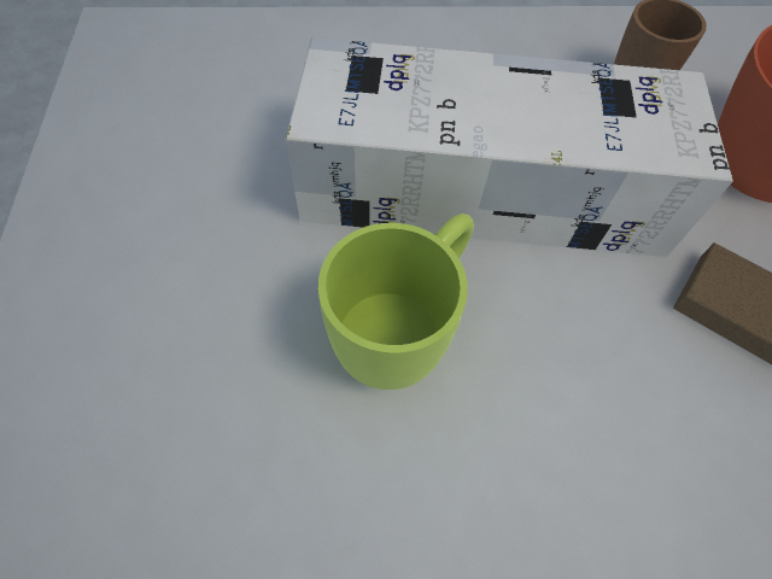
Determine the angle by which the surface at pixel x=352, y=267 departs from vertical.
2°
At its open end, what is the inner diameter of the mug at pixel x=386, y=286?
6.3 centimetres
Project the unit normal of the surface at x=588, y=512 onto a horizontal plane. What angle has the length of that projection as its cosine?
90°
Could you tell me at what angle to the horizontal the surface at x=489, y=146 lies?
0°
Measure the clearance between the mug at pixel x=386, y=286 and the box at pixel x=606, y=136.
1.5 centimetres
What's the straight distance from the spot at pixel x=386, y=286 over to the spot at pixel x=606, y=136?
14.4 centimetres
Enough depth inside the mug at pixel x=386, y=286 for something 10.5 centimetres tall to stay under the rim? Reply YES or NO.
NO
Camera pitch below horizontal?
61°
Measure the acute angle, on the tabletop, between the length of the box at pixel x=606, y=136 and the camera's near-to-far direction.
87°
